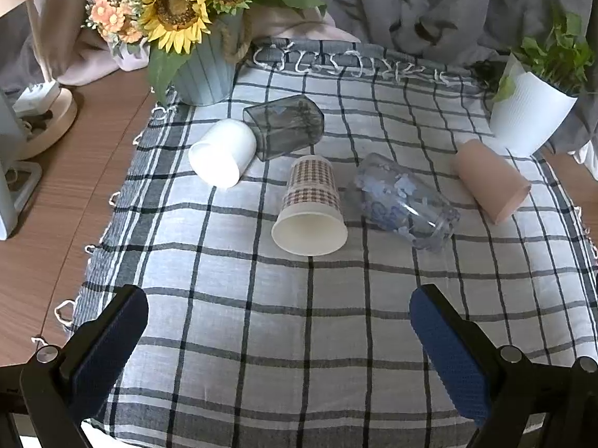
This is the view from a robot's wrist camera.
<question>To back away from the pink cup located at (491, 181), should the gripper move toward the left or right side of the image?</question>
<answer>Left</answer>
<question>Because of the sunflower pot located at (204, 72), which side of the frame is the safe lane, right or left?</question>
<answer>Right</answer>
